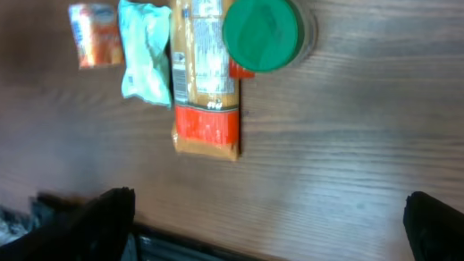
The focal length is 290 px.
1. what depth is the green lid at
Around 0.231 m.
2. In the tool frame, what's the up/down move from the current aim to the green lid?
Jog 0.026 m up.
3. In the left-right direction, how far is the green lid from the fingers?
My estimate is 0.004 m left.
